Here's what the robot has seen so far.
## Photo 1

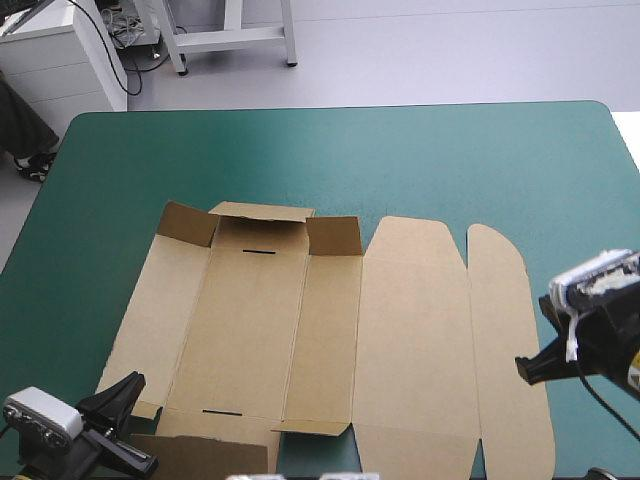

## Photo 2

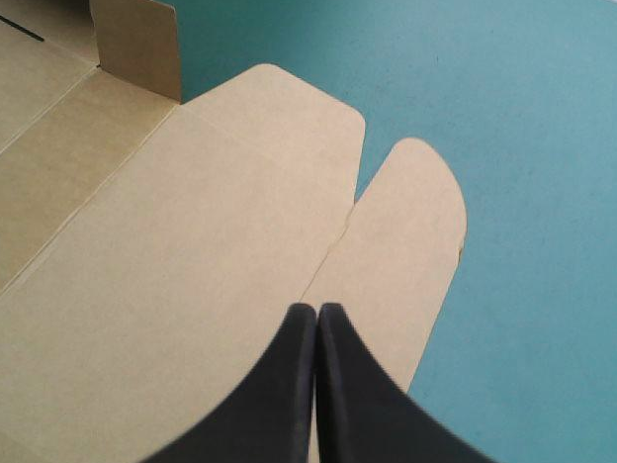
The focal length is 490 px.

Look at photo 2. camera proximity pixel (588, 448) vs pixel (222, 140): Pixel (588, 448).
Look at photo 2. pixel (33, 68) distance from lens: 0.445 meters.
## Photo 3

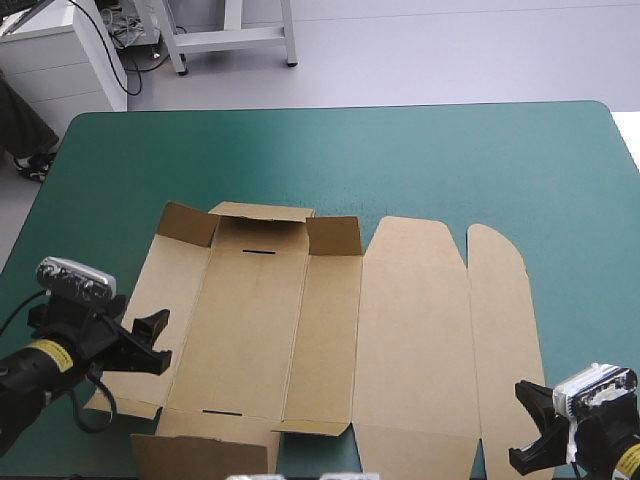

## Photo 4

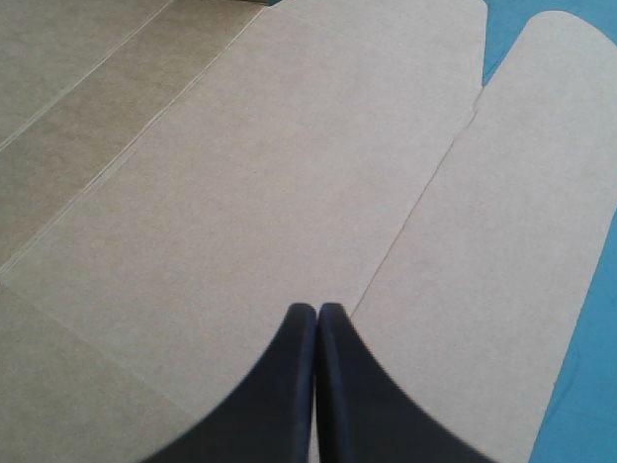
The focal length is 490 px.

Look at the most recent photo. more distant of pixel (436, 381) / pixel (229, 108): Pixel (229, 108).
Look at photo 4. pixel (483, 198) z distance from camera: 0.292 meters.
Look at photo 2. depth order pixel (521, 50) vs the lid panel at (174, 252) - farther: Pixel (521, 50).
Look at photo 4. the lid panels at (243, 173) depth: 0.316 meters.
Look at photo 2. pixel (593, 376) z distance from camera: 0.389 meters.
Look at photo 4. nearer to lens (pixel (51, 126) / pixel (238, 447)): Pixel (238, 447).
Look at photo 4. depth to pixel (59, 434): 0.244 meters.
